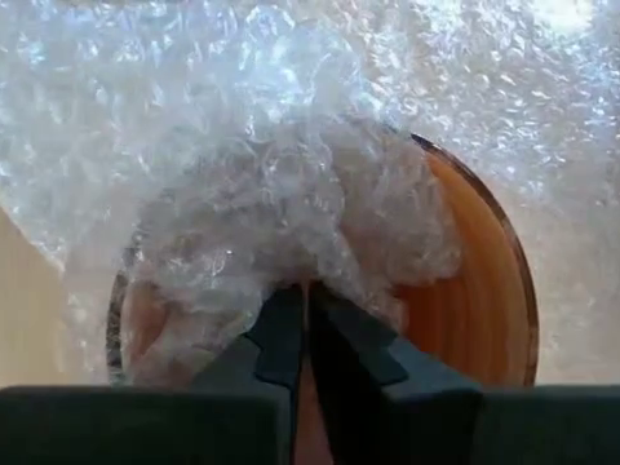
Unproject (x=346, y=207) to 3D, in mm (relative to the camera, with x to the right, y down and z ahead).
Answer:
(9, -6, 106)

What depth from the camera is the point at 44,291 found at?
149 mm

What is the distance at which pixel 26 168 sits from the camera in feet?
0.481

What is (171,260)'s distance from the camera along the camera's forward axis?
0.340 feet

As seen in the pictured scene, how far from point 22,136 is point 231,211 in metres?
0.102

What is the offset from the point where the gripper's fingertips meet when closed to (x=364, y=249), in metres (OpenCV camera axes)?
(0.012, -0.014, 0.001)

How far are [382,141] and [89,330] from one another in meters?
0.124

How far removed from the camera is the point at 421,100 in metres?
0.177

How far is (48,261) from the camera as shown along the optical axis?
0.149 metres

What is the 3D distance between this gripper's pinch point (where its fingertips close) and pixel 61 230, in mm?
104

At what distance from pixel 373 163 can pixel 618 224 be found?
14.6cm

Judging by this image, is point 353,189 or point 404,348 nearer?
point 404,348

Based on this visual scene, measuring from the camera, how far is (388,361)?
67 millimetres

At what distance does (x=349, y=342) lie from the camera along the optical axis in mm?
73

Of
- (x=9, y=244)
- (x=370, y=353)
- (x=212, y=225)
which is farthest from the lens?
(x=9, y=244)

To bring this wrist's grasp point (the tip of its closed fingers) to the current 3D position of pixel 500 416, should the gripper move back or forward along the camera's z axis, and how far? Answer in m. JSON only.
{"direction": "back", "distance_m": 0.073}

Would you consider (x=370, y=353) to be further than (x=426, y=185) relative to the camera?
No

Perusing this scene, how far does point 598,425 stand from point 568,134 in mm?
182

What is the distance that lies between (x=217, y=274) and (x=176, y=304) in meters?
0.013

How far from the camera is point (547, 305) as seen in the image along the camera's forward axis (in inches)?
7.27

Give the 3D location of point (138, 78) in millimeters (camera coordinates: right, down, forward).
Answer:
(-65, -59, 154)

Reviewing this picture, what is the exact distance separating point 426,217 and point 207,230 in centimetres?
5.5

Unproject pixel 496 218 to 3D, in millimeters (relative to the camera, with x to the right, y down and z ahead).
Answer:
(46, -3, 108)

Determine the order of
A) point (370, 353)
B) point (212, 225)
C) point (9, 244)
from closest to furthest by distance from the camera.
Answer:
point (370, 353)
point (212, 225)
point (9, 244)

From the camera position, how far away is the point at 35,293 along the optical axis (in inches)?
5.82

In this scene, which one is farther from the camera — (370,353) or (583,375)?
(583,375)

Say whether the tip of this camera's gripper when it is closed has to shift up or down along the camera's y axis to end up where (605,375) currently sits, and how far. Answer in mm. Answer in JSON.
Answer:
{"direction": "down", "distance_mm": 42}
